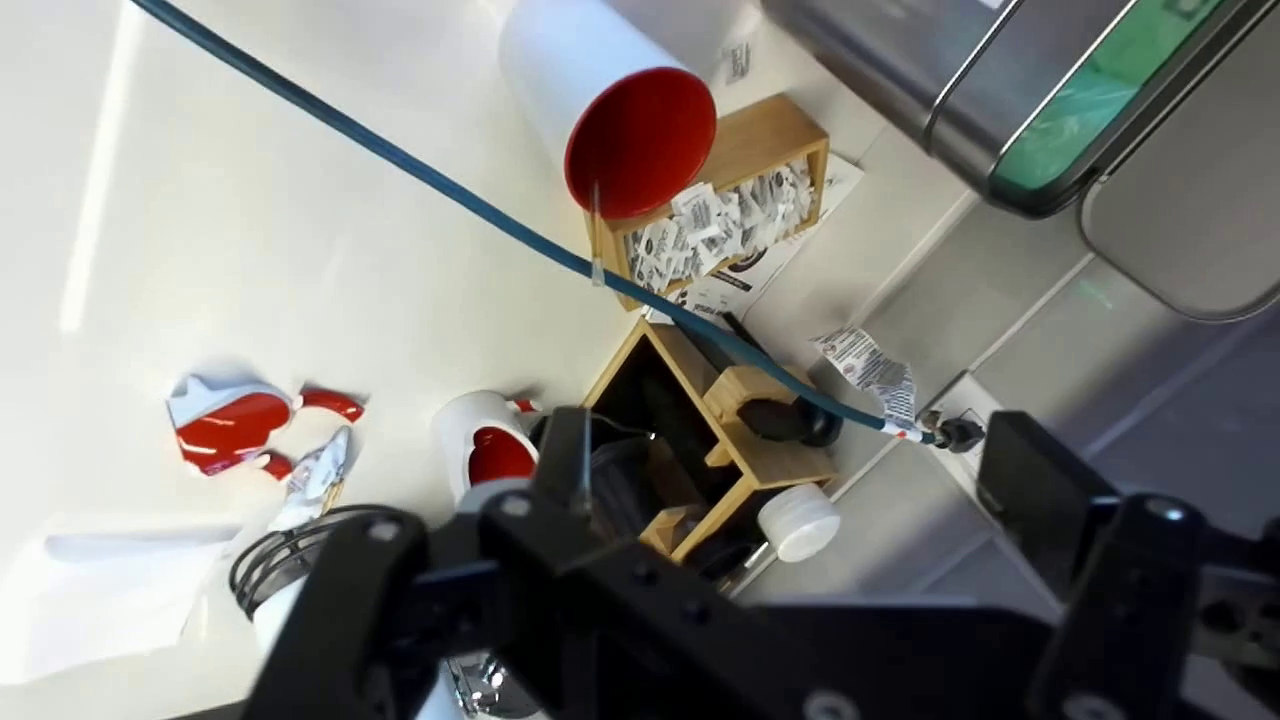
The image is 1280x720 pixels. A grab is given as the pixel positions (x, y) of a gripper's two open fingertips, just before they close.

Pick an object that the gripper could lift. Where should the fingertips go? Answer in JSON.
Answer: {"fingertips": [[162, 424], [303, 396]]}

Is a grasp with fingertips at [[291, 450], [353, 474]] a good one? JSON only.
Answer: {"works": true}

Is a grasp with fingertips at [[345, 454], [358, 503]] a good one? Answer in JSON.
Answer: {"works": false, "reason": "finger_hits_object"}

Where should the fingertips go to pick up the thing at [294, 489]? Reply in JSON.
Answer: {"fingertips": [[286, 465], [350, 475]]}

